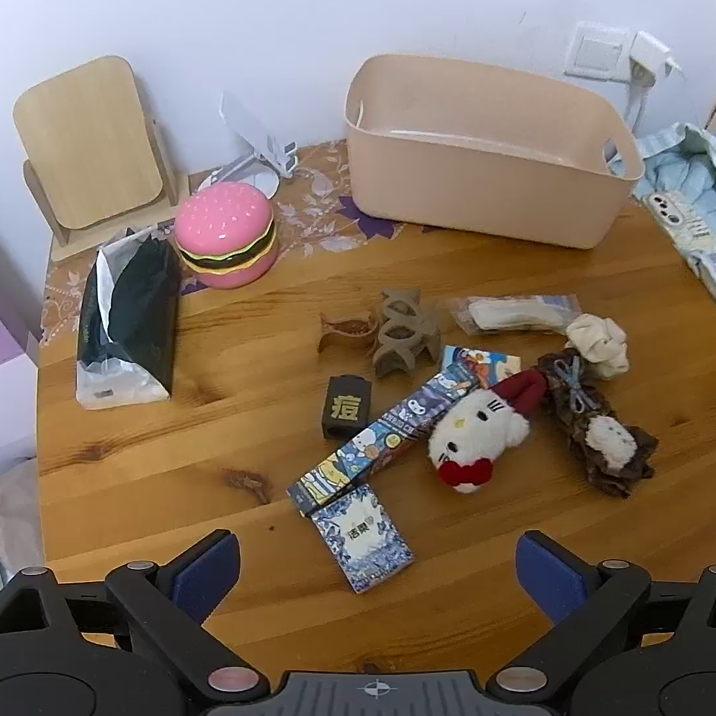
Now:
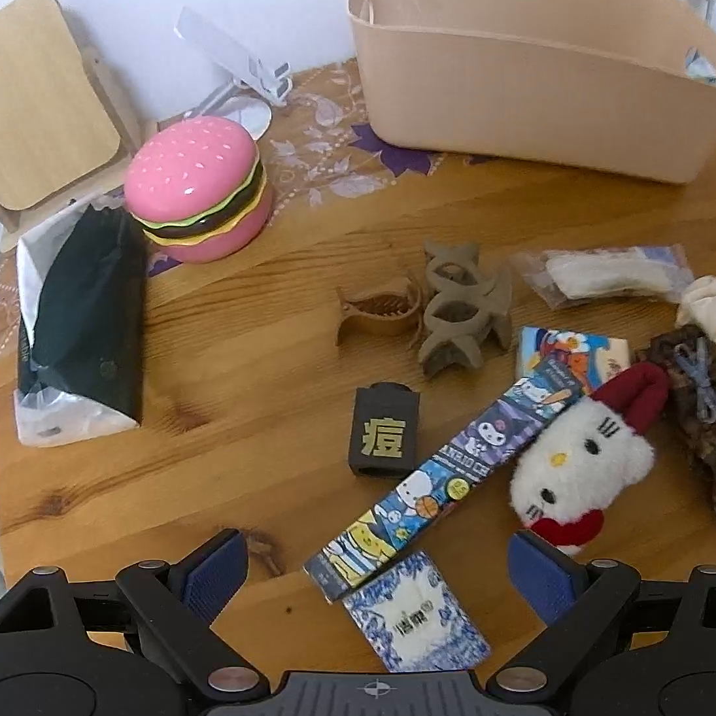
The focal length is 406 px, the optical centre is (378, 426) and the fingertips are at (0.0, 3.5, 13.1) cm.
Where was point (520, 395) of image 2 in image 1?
[437, 384]
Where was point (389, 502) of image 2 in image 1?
[347, 448]
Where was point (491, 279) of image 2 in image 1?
[426, 312]
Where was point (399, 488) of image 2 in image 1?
[354, 439]
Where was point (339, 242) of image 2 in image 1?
[323, 284]
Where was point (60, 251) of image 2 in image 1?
[127, 264]
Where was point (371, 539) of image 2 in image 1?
[334, 471]
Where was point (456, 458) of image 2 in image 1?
[392, 421]
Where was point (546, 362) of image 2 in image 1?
[455, 364]
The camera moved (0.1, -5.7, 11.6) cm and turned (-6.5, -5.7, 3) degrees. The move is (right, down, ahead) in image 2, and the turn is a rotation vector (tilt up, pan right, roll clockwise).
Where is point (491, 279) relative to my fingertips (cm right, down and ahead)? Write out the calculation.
Same point in image 1: (426, 312)
Lens distortion: too large to triangulate
Depth ≈ 24.4 cm
Right of the camera ≈ 7.4 cm
Down from the camera ≈ -9.5 cm
From the fingertips = (right, down, depth) - fingertips = (7.4, -9.5, 24.4) - (0.0, 3.5, 13.1) = (7.4, -13.0, 11.3) cm
Between the fingers? no
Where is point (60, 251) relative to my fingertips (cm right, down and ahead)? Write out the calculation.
Same point in image 1: (127, 264)
Lens distortion: too large to triangulate
Depth ≈ 18.8 cm
Right of the camera ≈ -21.1 cm
Down from the camera ≈ -11.6 cm
From the fingertips = (right, down, depth) - fingertips = (-21.1, -11.6, 18.8) - (0.0, 3.5, 13.1) = (-21.1, -15.1, 5.7) cm
Between the fingers? no
